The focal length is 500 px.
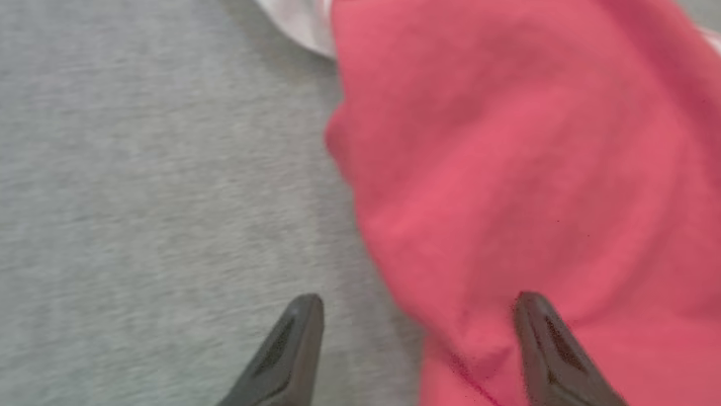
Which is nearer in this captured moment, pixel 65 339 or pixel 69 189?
pixel 65 339

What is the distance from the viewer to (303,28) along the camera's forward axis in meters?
0.171

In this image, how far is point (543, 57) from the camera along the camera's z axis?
13.2 cm

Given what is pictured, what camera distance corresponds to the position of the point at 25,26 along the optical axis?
163 mm

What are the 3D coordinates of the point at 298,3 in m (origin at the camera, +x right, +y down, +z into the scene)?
(-0.020, -0.066, 0.178)

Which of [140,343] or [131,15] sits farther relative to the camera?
[131,15]

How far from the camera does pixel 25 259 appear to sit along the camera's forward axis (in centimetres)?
11.8

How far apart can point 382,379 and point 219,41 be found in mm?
119

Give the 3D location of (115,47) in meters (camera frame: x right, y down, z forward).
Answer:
(-0.072, -0.046, 0.162)

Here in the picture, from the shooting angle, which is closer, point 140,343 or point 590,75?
point 140,343

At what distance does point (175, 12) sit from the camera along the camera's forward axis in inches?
6.92

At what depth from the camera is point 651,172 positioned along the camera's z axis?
0.137 metres

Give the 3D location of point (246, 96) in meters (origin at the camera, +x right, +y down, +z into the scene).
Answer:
(-0.033, -0.031, 0.156)

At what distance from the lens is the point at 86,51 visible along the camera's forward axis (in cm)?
15.9

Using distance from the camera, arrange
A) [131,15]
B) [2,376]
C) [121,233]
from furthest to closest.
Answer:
[131,15] → [121,233] → [2,376]

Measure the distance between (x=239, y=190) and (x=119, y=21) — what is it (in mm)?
76

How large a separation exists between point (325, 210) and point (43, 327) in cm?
6.8

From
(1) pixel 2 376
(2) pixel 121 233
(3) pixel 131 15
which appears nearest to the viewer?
(1) pixel 2 376

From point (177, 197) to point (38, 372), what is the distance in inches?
1.95

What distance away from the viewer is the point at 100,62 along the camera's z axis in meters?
0.157

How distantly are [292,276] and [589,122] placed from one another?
8.7 cm

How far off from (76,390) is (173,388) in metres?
0.019

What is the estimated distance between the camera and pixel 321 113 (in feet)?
0.514
